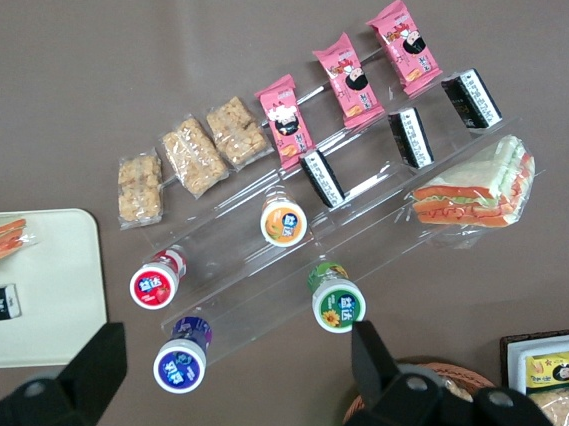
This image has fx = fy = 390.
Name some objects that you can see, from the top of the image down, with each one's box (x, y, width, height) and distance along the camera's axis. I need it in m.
pink snack packet: [367, 0, 75, 97]; 0.530 m
pink snack packet: [313, 33, 71, 95]; 0.542 m
clear acrylic display stand: [144, 51, 374, 313]; 0.642 m
black wrapped candy bar: [442, 68, 60, 61]; 0.464 m
pink snack packet: [255, 75, 59, 95]; 0.547 m
packaged rice cracker: [206, 97, 67, 74]; 0.566 m
black wrapped candy bar: [388, 108, 46, 61]; 0.468 m
packaged rice cracker: [162, 116, 67, 83]; 0.579 m
wrapped sandwich: [412, 135, 123, 92]; 0.365 m
black wrapped candy bar: [300, 149, 45, 59]; 0.476 m
brown wicker basket: [343, 362, 151, 61]; 0.608 m

